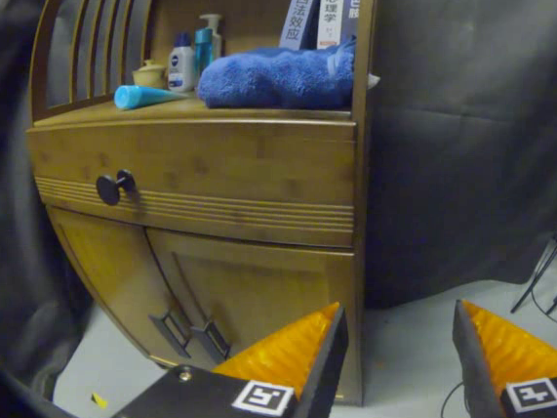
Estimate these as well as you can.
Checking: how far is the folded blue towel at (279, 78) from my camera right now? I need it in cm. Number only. 27.0
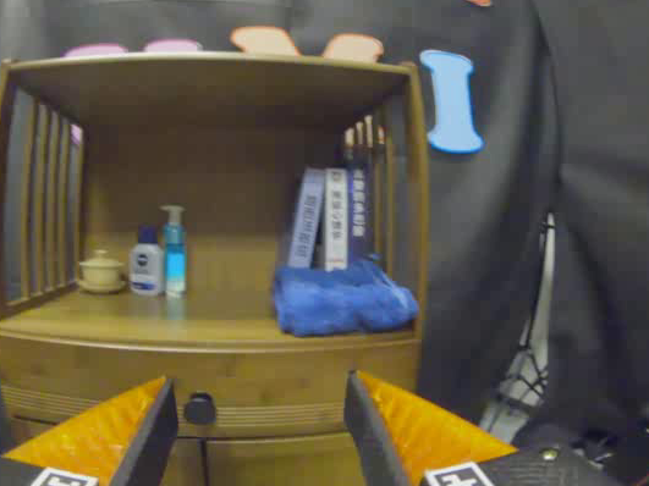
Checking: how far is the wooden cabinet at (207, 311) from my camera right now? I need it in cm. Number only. 57.1
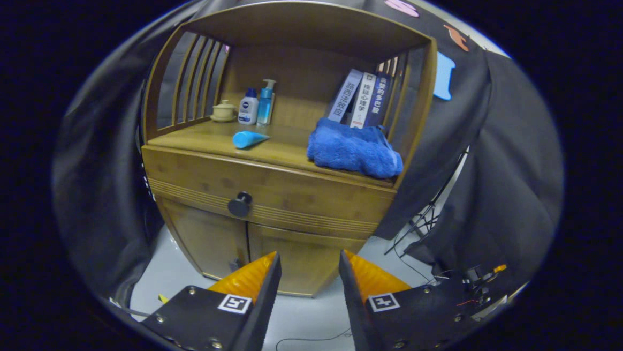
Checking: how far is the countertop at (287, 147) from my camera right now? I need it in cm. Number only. 36.0
